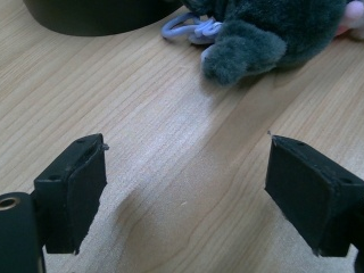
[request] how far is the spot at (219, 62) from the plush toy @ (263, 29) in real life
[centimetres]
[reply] 3.2 centimeters
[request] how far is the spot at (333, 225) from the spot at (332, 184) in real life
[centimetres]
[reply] 1.1 centimeters
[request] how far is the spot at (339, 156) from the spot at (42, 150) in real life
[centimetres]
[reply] 14.9 centimeters
